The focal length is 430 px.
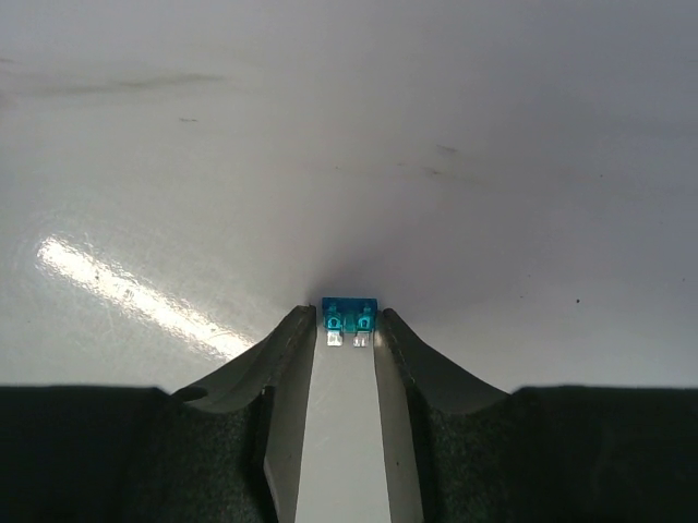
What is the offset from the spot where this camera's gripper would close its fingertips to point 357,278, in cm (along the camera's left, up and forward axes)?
(-0.7, 1.3, 0.4)

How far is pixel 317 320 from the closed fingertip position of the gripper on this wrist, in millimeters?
12

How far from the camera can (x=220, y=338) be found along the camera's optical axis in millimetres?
162

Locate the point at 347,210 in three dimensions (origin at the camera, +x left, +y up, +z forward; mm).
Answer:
(2, 18, 144)

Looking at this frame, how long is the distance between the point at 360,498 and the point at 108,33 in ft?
0.662

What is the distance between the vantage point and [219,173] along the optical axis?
0.457 ft

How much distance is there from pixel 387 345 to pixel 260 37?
96 mm

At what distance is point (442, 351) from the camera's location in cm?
16.5

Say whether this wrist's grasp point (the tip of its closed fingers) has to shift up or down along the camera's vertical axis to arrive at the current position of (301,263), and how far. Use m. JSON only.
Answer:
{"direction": "up", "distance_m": 0.018}

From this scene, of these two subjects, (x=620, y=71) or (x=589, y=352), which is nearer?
(x=620, y=71)

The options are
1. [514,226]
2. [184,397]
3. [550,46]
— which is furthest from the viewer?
[514,226]

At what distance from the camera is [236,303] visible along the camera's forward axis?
0.513ft

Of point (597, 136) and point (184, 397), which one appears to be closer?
point (184, 397)

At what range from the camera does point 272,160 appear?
0.138 meters

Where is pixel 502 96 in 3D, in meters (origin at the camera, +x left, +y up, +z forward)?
(-0.046, 0.052, 0.131)

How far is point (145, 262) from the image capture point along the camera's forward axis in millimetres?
150

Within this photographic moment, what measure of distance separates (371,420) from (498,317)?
0.067m

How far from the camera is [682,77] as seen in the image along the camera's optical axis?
13.0 cm

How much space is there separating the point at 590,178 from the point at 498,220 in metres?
0.032

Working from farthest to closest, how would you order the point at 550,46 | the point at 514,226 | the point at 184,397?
the point at 514,226, the point at 550,46, the point at 184,397

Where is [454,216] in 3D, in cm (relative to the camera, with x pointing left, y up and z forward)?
(-3.5, 1.6, 14.5)

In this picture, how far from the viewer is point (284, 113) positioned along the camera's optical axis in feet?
0.435

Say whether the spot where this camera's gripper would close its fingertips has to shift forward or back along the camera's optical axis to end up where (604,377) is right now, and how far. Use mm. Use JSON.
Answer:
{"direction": "forward", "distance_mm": 21}

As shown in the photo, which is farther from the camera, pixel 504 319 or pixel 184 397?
pixel 504 319

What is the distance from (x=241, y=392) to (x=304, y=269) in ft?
0.265

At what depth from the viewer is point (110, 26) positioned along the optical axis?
123 mm

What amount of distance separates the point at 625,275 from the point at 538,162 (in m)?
0.055
